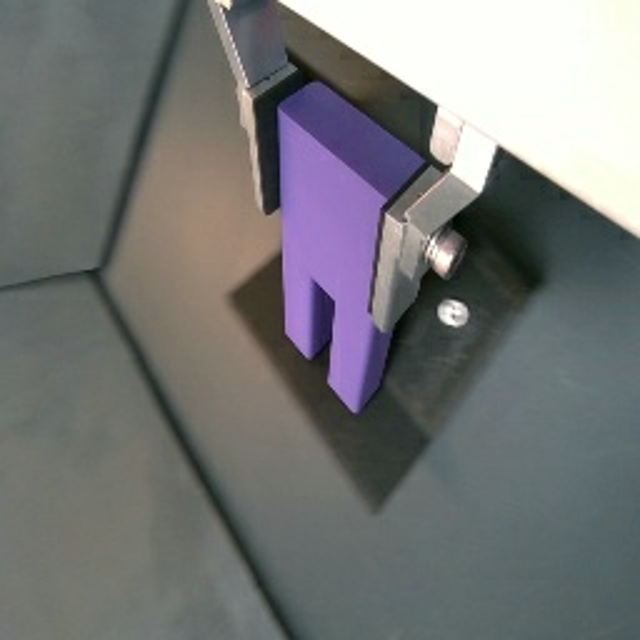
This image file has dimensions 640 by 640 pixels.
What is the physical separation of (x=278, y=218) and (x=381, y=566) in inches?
6.61

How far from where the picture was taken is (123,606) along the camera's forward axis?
26.3 cm

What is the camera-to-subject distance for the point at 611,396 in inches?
6.34

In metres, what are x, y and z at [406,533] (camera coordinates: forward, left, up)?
(0.215, -0.052, -0.089)

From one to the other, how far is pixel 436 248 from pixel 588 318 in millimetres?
105

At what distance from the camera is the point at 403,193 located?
11.1cm

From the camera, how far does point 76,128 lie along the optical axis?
0.302 m

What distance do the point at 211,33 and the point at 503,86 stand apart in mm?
253

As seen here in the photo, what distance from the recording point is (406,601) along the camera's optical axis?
217 millimetres

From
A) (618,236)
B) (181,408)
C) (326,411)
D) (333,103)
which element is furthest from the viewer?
(181,408)

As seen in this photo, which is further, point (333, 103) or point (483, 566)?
point (483, 566)

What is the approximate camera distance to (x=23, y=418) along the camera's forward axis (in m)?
0.312

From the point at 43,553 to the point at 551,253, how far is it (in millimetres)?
347

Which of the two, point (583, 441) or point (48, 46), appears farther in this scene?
point (48, 46)

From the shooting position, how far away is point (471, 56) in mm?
68

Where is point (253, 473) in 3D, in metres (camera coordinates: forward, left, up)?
(0.274, 0.041, -0.081)

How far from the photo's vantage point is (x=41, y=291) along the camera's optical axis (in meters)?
0.356

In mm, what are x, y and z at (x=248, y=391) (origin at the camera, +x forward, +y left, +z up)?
(271, 44, -37)

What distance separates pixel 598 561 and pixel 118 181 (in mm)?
363

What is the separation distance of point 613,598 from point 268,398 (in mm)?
191

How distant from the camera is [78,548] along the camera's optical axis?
0.276m

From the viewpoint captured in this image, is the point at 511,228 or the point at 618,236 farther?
the point at 511,228

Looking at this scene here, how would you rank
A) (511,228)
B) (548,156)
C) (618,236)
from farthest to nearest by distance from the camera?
(511,228) > (618,236) > (548,156)
